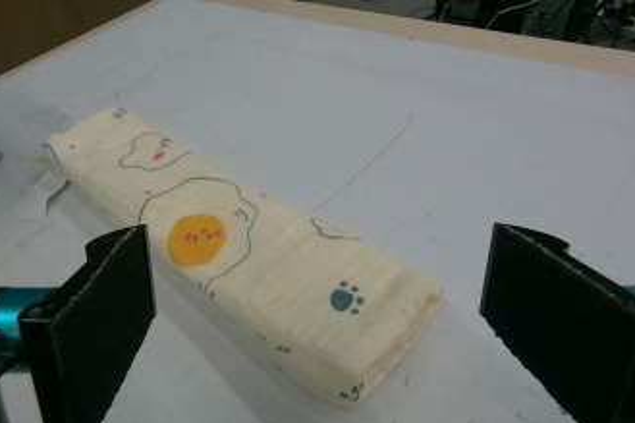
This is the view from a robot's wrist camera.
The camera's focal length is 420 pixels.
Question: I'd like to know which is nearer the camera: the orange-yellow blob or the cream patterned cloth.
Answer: cream patterned cloth

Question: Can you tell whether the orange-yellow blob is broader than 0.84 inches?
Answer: yes

